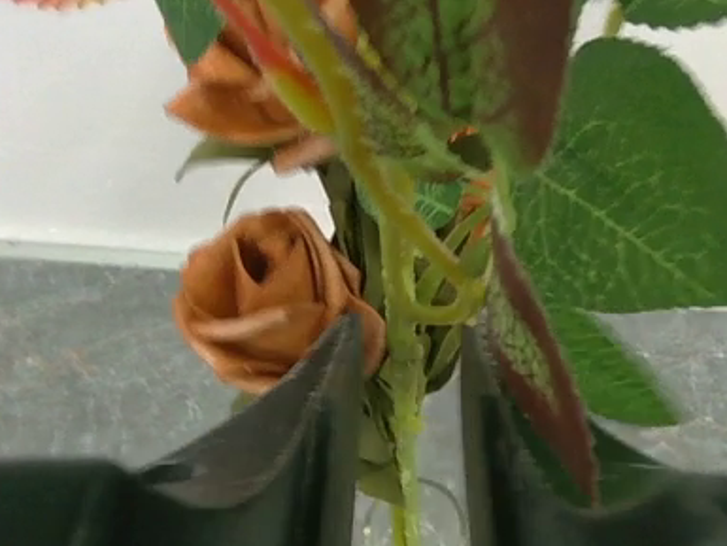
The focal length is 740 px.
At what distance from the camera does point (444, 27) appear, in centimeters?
It's 7.9 centimeters away.
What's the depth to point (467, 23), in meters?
Somewhere near 0.076 meters.
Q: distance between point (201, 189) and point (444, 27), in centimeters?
Around 47.3 centimeters.
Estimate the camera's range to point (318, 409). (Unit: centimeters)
The camera is 9.7 centimeters from point (318, 409).
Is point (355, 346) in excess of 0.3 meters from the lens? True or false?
false
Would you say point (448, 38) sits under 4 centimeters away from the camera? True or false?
false
